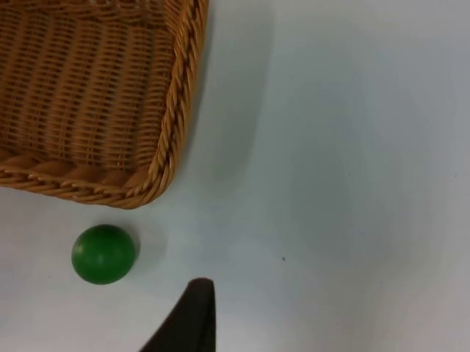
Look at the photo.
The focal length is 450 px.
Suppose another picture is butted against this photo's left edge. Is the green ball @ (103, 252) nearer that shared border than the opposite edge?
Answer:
Yes.
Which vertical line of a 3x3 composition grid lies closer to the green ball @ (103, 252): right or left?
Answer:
Left.
